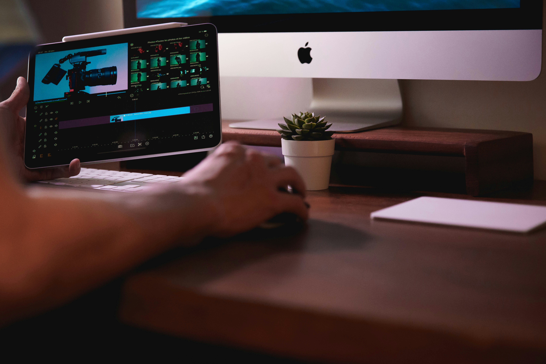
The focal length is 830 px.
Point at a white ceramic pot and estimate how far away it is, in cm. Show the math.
Pixel: (310, 160)
Edge pixels: (284, 139), (329, 181)
Span in the image = sqrt((329 - 284)^2 + (181 - 139)^2) = 62 px
Actual span: about 7.9 cm
Depth = focal length * actual span / span in the image = 830 * 7.9 / 62 = 105.8 cm
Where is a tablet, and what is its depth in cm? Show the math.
Pixel: (124, 97)
Edge pixels: (28, 117), (218, 78)
Span in the image = sqrt((218 - 28)^2 + (117 - 78)^2) = 194 px
Actual span: about 25.8 cm
Depth = focal length * actual span / span in the image = 830 * 25.8 / 194 = 110.4 cm
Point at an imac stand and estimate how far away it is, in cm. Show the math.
Pixel: (347, 105)
Edge pixels: (229, 124), (401, 98)
Span in the image = sqrt((401 - 229)^2 + (124 - 98)^2) = 174 px
Actual span: about 26.5 cm
Depth = focal length * actual span / span in the image = 830 * 26.5 / 174 = 126.4 cm
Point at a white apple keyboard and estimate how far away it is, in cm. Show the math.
Pixel: (113, 180)
Edge pixels: (37, 181), (181, 180)
Span in the image = sqrt((181 - 37)^2 + (181 - 180)^2) = 144 px
Actual span: about 18.4 cm
Depth = focal length * actual span / span in the image = 830 * 18.4 / 144 = 106.1 cm
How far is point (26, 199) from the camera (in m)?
0.713
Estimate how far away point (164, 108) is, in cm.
108.7
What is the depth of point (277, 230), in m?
0.857
